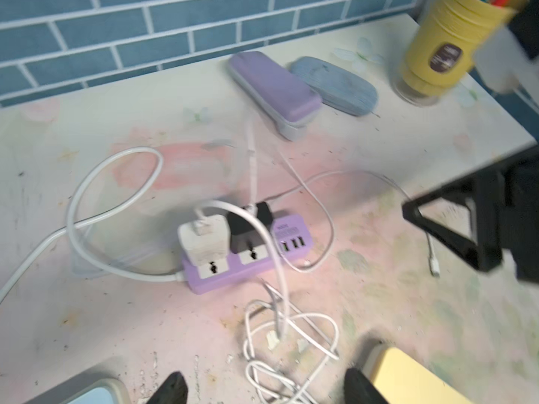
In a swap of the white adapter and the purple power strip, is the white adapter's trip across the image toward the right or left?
Right.
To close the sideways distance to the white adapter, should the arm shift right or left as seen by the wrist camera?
Left.
